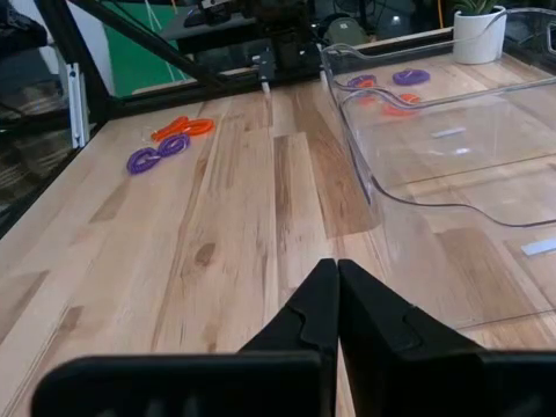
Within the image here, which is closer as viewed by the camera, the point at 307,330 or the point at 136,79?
the point at 307,330

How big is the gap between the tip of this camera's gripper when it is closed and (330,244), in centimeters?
21.6

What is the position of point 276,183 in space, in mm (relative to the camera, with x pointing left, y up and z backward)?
(1, 28, -420)

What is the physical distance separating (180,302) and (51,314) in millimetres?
116

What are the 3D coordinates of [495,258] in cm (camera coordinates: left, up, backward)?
(-16.3, -3.8, -26.9)

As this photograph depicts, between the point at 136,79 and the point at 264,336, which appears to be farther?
the point at 136,79

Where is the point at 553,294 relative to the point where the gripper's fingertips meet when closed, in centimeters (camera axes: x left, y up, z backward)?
(-16.3, -3.8, -12.6)

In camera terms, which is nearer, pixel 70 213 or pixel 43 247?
pixel 43 247

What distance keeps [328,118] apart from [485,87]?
8.97 inches

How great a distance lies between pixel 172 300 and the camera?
0.310 meters

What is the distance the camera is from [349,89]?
0.559 metres

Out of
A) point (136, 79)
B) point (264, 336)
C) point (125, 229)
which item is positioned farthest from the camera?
point (136, 79)

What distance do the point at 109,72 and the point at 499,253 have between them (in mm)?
722

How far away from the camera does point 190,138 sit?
0.576m

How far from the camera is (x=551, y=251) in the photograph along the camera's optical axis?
0.261 meters

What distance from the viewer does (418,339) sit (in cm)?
6.1

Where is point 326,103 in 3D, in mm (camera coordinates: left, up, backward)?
(-76, 163, -581)

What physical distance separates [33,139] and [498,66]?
850mm

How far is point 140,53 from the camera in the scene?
0.812 metres

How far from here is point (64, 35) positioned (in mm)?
642

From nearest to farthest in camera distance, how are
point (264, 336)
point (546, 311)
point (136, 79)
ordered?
point (264, 336) → point (546, 311) → point (136, 79)

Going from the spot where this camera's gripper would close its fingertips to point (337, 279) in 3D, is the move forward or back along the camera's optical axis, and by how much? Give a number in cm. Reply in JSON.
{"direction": "back", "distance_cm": 1.9}

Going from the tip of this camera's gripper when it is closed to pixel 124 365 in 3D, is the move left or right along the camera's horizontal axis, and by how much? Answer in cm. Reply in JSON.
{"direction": "left", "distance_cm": 3.3}

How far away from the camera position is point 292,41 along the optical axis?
663mm

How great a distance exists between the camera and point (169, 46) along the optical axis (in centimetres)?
67.3

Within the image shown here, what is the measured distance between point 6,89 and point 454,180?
86.8 centimetres

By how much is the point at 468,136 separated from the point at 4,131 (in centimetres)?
81.4
